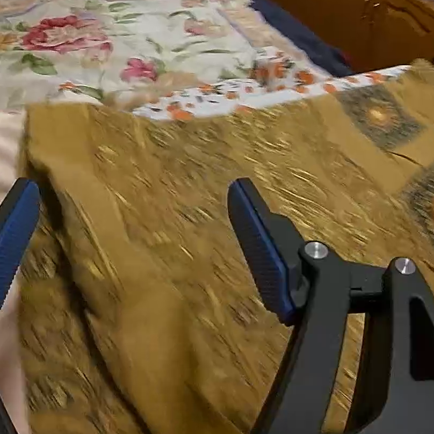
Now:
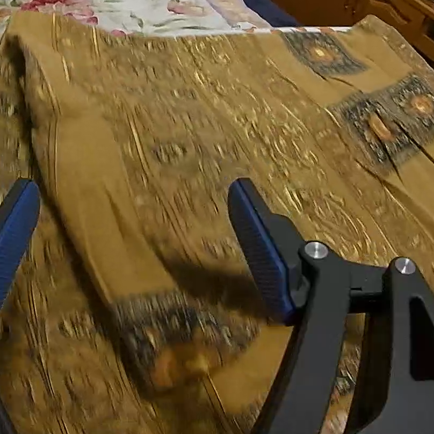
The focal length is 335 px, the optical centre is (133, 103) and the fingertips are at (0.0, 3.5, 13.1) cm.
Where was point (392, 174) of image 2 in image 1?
out of view
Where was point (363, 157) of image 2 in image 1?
[428, 253]
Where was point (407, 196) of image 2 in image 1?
out of view
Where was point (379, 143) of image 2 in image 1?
out of view
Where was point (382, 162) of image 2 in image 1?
out of view
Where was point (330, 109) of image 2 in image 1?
[397, 198]
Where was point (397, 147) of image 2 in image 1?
out of view
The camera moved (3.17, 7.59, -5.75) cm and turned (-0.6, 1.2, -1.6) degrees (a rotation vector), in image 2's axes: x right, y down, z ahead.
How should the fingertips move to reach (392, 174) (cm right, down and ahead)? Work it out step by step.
Match in image 1: out of view, so can't triangulate
Estimated depth ≈ 21.3 cm
Right of the camera ≈ 21.7 cm
Down from the camera ≈ 5.9 cm
Offset = (right, down, depth) - fingertips = (21.7, 5.9, 21.3) - (0.0, 3.5, 13.1) = (21.7, 2.4, 8.2) cm
Between the fingers? no
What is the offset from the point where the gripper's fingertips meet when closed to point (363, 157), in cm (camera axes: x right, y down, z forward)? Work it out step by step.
Match in image 1: (428, 253)
Lens distortion: too large to triangulate
Estimated depth ≈ 22.5 cm
Right of the camera ≈ 19.0 cm
Down from the camera ≈ 4.5 cm
Offset = (right, down, depth) - fingertips = (19.0, 4.5, 22.5) - (0.0, 3.5, 13.1) = (19.0, 1.0, 9.4) cm
Between the fingers? no
